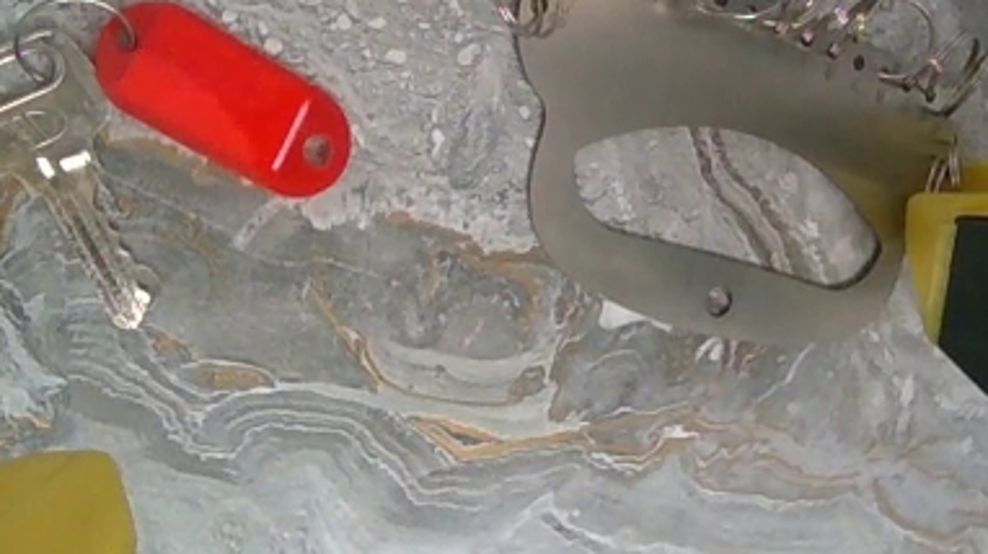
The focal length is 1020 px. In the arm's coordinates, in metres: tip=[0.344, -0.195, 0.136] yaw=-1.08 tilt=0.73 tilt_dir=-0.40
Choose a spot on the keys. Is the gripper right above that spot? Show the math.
Keys: pixel (40, 135)
Going straight down, the gripper lands at: (258, 305)
Gap right in the image ~ -0.037 m
Gap up in the image ~ 0.033 m
Image right, in the arm's axes = (cos(yaw), sin(yaw)) = (cos(-1.08), sin(-1.08)) = (0.471, -0.882)
Image up, in the arm's axes = (-sin(yaw), cos(yaw)) = (0.882, 0.471)
Move = gap right * image right + gap up * image up = -0.037 * (0.471, -0.882) + 0.033 * (0.882, 0.471) = (0.012, 0.048) m
Goal = tip + move = (0.344, -0.195) + (0.012, 0.048) = (0.356, -0.147) m
Length of the move = sqrt(0.012**2 + 0.048**2) = 0.049 m
Lined up (within 0.02 m)? 0.049 >= 0.02, so no
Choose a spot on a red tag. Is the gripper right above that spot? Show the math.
Red tag: pixel (228, 99)
Going straight down, the gripper lands at: (258, 305)
Gap right in the image ~ -0.007 m
Gap up in the image ~ 0.039 m
Image right, in the arm's axes = (cos(yaw), sin(yaw)) = (cos(-1.08), sin(-1.08)) = (0.471, -0.882)
Image up, in the arm's axes = (-sin(yaw), cos(yaw)) = (0.882, 0.471)
Move = gap right * image right + gap up * image up = -0.007 * (0.471, -0.882) + 0.039 * (0.882, 0.471) = (0.031, 0.025) m
Goal = tip + move = (0.344, -0.195) + (0.031, 0.025) = (0.375, -0.170) m
Length of the move = sqrt(0.031**2 + 0.025**2) = 0.040 m
Lined up (within 0.02 m)? 0.040 >= 0.02, so no
